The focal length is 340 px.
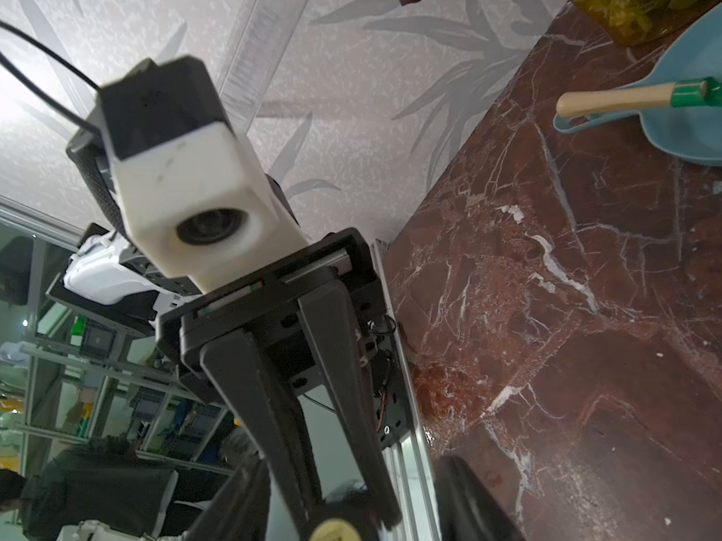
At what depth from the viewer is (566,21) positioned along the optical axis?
19.34 inches

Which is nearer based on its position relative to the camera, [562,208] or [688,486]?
[688,486]

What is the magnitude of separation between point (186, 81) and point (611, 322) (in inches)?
13.08

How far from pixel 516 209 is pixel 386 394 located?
29.1 cm

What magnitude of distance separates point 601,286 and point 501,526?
30.8 centimetres

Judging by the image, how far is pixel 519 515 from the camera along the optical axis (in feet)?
0.958

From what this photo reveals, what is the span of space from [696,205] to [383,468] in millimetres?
310

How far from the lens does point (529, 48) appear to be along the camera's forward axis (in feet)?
1.939

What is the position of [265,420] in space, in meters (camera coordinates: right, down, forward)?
(-0.034, 0.049, 0.121)

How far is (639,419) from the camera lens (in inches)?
9.80

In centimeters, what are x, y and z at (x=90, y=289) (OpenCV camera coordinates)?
(-26.3, 1.7, 32.6)

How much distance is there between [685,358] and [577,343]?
72 mm

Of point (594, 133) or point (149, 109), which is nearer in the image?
point (149, 109)

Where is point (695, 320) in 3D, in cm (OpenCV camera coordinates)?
(22.9, 3.2, 24.4)

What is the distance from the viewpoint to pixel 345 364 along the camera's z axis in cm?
12.8

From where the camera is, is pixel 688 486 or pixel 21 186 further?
pixel 21 186

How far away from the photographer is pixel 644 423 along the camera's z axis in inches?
9.69

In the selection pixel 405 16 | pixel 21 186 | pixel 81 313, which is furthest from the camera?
pixel 21 186

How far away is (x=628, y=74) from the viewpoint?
14.53 inches

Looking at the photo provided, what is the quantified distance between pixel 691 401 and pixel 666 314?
5.8 cm

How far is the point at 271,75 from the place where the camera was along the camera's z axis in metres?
0.579

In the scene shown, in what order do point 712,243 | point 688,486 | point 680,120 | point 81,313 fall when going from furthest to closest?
point 81,313, point 680,120, point 712,243, point 688,486

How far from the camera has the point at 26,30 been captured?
0.519 m
